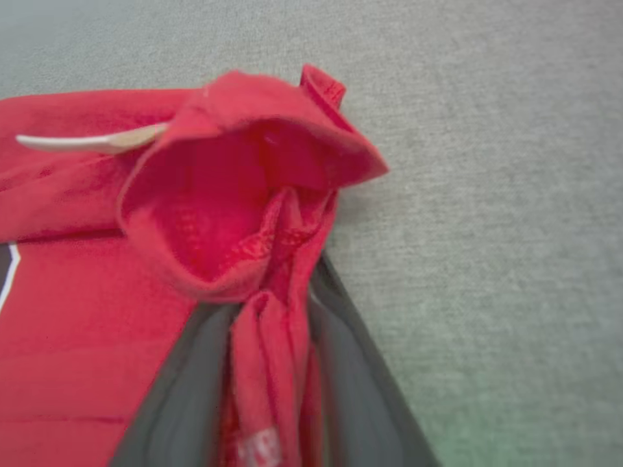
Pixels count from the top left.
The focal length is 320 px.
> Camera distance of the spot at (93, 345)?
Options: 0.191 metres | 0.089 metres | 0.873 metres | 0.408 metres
0.089 metres
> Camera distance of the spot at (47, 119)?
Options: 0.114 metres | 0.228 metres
0.114 metres
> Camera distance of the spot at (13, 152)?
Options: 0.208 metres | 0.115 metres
0.115 metres
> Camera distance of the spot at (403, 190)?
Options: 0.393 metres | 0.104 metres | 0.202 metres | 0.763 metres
0.104 metres
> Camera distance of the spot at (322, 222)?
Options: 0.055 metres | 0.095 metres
0.095 metres
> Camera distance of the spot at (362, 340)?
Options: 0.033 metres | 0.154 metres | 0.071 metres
0.071 metres
